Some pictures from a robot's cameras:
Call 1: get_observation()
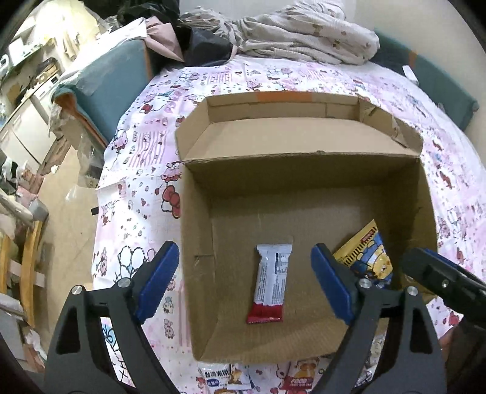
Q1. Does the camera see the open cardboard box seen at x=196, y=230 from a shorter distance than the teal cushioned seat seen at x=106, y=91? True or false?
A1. true

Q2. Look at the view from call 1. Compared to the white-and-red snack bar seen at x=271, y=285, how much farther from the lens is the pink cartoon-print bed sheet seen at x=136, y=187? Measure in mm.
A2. 101 millimeters

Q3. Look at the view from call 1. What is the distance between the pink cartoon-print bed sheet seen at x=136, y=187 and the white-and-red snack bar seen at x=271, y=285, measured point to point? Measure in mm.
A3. 279 millimeters

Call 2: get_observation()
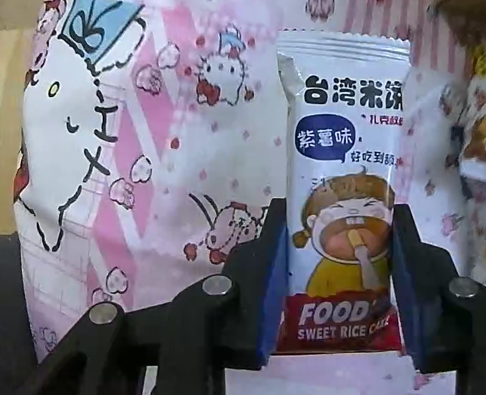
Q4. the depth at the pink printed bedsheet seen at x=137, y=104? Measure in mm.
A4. 180 millimeters

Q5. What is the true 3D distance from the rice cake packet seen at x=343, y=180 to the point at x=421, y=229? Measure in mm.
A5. 89 millimeters

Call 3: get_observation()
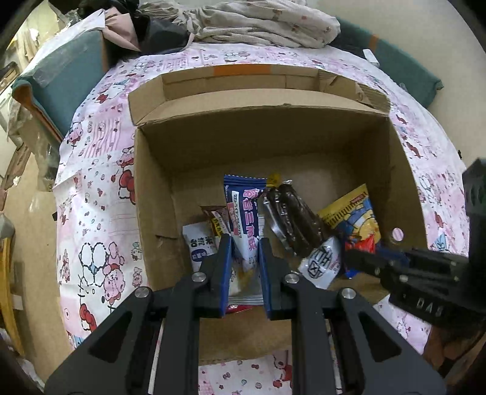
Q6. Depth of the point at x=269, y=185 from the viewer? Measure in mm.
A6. 219 millimeters

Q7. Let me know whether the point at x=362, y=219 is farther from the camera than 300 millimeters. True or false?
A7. false

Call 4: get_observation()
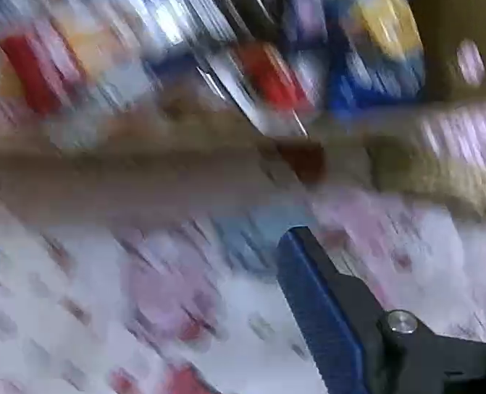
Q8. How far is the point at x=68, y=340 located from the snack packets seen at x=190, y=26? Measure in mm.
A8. 156 millimeters

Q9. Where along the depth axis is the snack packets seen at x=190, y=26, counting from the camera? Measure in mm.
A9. 198 millimeters

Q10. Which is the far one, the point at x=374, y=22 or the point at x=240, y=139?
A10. the point at x=374, y=22

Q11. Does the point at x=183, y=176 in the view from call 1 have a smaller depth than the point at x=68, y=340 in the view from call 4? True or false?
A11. true

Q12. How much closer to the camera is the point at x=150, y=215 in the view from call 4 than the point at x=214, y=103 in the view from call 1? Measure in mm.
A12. 77 millimeters

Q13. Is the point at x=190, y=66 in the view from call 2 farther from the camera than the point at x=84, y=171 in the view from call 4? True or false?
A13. false

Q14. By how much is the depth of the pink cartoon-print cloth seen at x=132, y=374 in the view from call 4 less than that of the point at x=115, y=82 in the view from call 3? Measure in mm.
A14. 198 millimeters

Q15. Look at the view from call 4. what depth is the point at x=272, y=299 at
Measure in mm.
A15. 217 millimeters

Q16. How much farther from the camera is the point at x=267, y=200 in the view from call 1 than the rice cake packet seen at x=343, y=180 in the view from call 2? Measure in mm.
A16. 143 millimeters

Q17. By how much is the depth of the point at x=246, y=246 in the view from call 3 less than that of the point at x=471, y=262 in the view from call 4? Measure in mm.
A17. 141 millimeters

